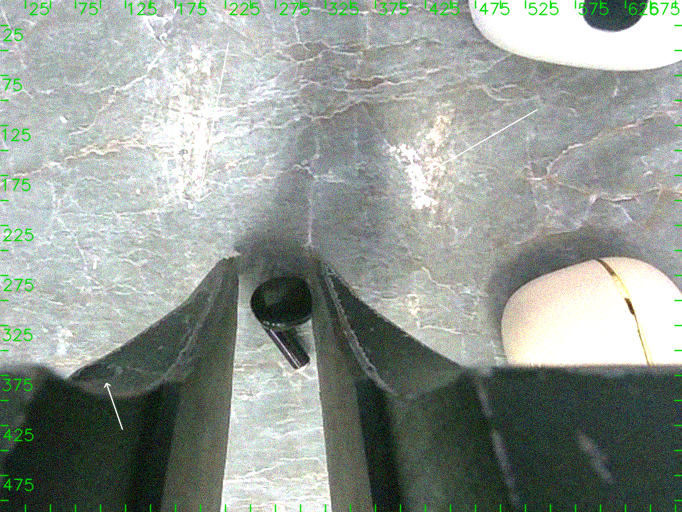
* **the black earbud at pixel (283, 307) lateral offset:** 0.2 centimetres to the right
